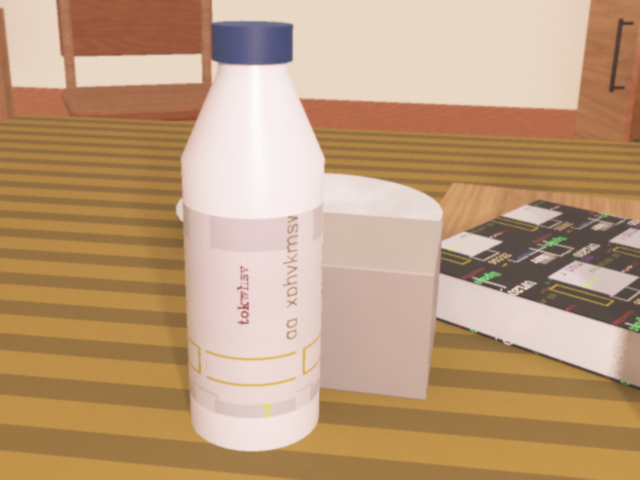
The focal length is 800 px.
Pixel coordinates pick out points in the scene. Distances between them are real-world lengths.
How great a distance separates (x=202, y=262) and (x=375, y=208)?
330 mm

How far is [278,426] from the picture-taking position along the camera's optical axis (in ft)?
1.045

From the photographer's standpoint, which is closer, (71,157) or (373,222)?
(373,222)

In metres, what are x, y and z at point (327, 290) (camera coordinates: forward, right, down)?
(0.350, 0.003, 0.022)

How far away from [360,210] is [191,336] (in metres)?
0.313

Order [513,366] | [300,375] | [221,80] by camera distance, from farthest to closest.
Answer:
[513,366] → [300,375] → [221,80]

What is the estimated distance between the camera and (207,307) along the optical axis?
30.5cm

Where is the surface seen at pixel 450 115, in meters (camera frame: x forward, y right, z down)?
(4.497, 0.735, -0.701)

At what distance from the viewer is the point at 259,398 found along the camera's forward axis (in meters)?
0.312

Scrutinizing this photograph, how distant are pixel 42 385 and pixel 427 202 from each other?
330mm

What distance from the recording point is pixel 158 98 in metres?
2.056

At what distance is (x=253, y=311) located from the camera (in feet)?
0.983

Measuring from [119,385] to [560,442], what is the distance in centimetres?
19.6

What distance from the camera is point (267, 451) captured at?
32.0 centimetres

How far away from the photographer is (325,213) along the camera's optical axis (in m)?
0.418

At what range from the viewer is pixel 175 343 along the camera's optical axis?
1.338 feet

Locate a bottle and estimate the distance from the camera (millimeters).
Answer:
(253, 246), 291 millimeters

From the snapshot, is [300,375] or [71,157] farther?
[71,157]
